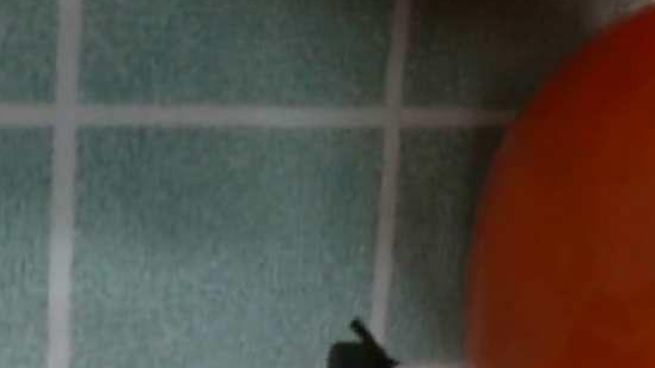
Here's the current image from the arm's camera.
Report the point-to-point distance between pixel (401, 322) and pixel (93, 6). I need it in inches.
2.6
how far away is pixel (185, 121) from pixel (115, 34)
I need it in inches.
0.6
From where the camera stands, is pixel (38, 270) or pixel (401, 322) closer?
pixel (38, 270)
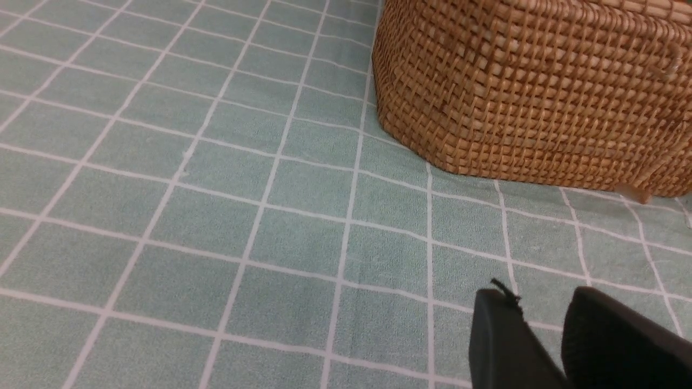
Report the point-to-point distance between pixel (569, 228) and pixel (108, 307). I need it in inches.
10.2
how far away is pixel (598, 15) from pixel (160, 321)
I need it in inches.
10.1
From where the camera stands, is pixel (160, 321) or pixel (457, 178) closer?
pixel (160, 321)
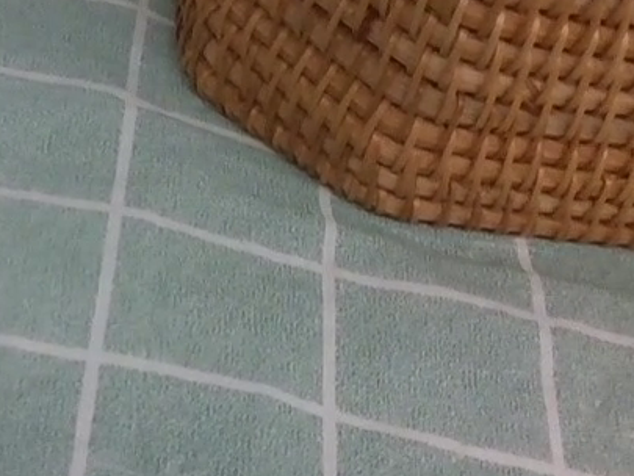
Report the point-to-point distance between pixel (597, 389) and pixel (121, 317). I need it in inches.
4.0
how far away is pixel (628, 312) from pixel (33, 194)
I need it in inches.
5.3
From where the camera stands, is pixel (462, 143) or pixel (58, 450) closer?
pixel (58, 450)
